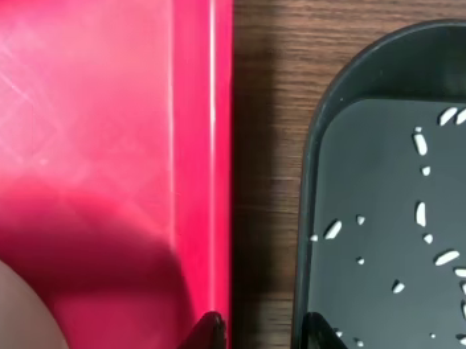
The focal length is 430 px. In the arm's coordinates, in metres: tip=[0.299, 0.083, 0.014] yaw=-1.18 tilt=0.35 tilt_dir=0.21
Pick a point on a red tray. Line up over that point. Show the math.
Red tray: pixel (37, 49)
Spot straight below the gripper: (254, 276)
Offset right in the image ≈ -0.064 m
Offset up in the image ≈ 0.068 m
Image right, in the arm's axes = (cos(yaw), sin(yaw)) = (cos(-1.18), sin(-1.18)) = (0.381, -0.925)
Image up, in the arm's axes = (-sin(yaw), cos(yaw)) = (0.925, 0.381)
Move = offset right × image right + offset up × image up = -0.064 × (0.381, -0.925) + 0.068 × (0.925, 0.381) = (0.039, 0.085) m
New position = tip + move = (0.299, 0.083) + (0.039, 0.085) = (0.338, 0.168) m
Length of the move = √(0.039² + 0.085²) = 0.094 m
Lined up to begin with (within 0.02 m)? 0.094 ≥ 0.02, so no
